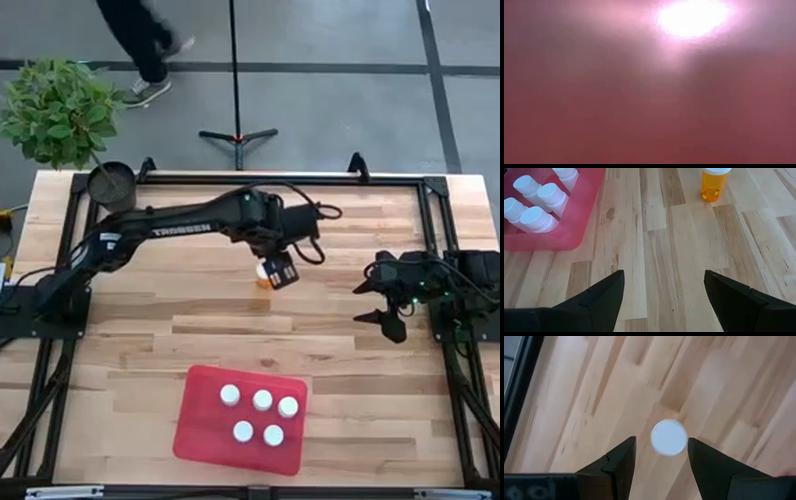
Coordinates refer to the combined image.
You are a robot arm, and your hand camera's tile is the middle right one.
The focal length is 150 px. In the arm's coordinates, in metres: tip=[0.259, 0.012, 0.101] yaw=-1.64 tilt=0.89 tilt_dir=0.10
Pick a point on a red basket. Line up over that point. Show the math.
Red basket: at (582, 222)
Spot straight below the gripper: (675, 303)
Offset right in the picture ≈ -0.166 m
Offset up in the picture ≈ 0.149 m
Picture right, in the arm's axes = (cos(yaw), sin(yaw)) = (cos(-1.64), sin(-1.64)) = (-0.069, -0.998)
Picture up, in the arm's axes = (-sin(yaw), cos(yaw)) = (0.998, -0.069)
Move = offset right × picture right + offset up × picture up = -0.166 × (-0.069, -0.998) + 0.149 × (0.998, -0.069) = (0.160, 0.155) m
Goal = tip + move = (0.259, 0.012) + (0.160, 0.155) = (0.419, 0.167) m
Distance to move = √(0.160² + 0.155²) = 0.223 m
Lined up before the move (within 0.02 m)? 0.223 ≥ 0.02, so no
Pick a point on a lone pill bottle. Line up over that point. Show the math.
Lone pill bottle: at (713, 184)
Spot straight below the gripper: (675, 303)
Offset right in the picture ≈ 0.078 m
Offset up in the picture ≈ 0.178 m
Picture right, in the arm's axes = (cos(yaw), sin(yaw)) = (cos(-1.64), sin(-1.64)) = (-0.069, -0.998)
Picture up, in the arm's axes = (-sin(yaw), cos(yaw)) = (0.998, -0.069)
Move = offset right × picture right + offset up × picture up = 0.078 × (-0.069, -0.998) + 0.178 × (0.998, -0.069) = (0.172, -0.090) m
Goal = tip + move = (0.259, 0.012) + (0.172, -0.090) = (0.431, -0.078) m
Distance to move = √(0.172² + (-0.090)²) = 0.194 m
Lined up before the move (within 0.02 m)? 0.194 ≥ 0.02, so no
